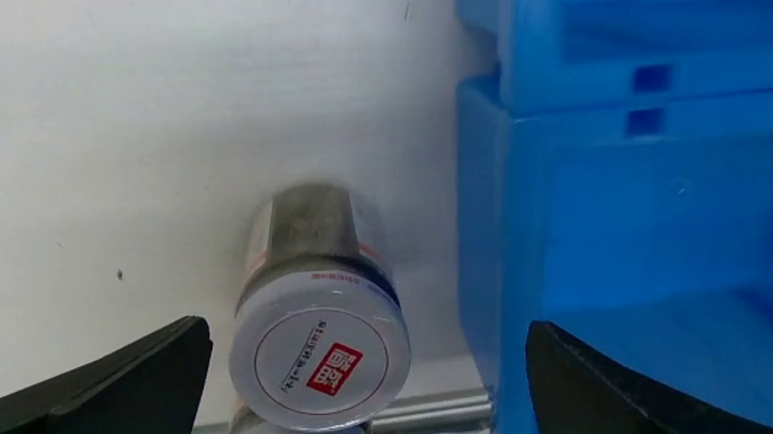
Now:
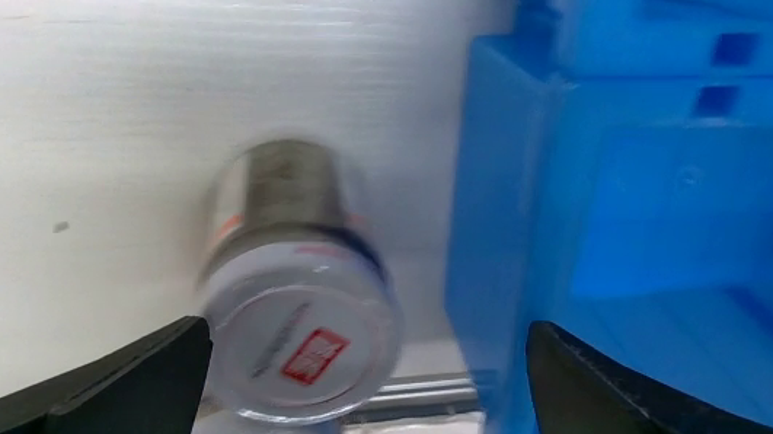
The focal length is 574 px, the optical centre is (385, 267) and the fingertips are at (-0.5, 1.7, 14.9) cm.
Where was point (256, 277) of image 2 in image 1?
[280, 302]
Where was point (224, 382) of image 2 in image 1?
[260, 396]
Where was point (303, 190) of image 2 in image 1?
[319, 226]
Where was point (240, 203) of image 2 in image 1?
[267, 241]
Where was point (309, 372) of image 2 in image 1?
[330, 383]
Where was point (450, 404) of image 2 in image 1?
[479, 420]
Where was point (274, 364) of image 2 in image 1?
[300, 378]
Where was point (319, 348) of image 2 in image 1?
[337, 362]
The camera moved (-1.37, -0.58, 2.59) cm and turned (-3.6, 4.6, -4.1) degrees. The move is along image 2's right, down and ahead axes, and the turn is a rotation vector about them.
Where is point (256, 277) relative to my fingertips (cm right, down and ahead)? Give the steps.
Same point in image 1: (280, 302)
Lens distortion: small
Corrected for the turn = (280, 302) rotated by (3.6, -4.6, 4.1) degrees = (231, 257)
Disparity in x = 231 - 256 = -25 px
Pixels from centre = 231 - 385 = -154 px
Depth = (focal length * move right - pixels from centre * move ahead) / disparity = (574 * (-1.37) - (-154) * 2.59) / (-25) = (-786.38 - (-398.86)) / (-25) = -387.52 / (-25) = 15.5 cm
Right of the camera = (x - centre x) * depth / focal length = (256 - 385) * 15.5 / 574 = -3.5 cm
Down from the camera = (y - centre y) * depth / focal length = (277 - 267) * 15.5 / 574 = 0.3 cm
Offset = (right, down, depth) - fingertips = (-3.5, 0.3, 15.5) - (-0.5, 1.7, 14.9) = (-3.0, -1.4, 0.6) cm
Between the fingers? maybe
